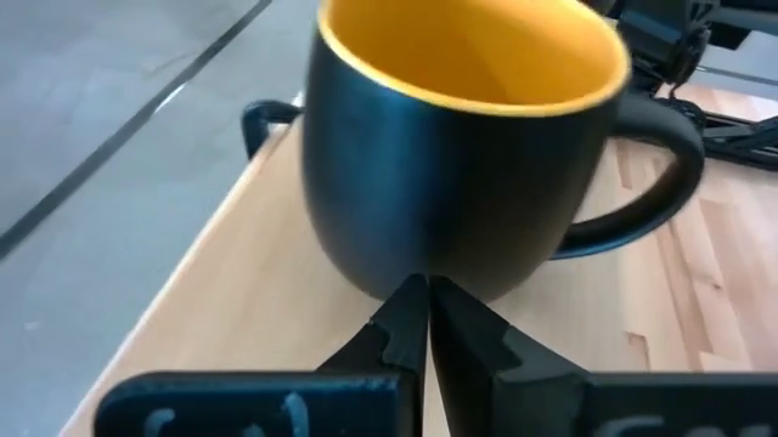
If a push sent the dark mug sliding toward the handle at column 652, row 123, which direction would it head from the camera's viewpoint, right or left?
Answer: right
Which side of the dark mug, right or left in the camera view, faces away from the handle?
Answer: left
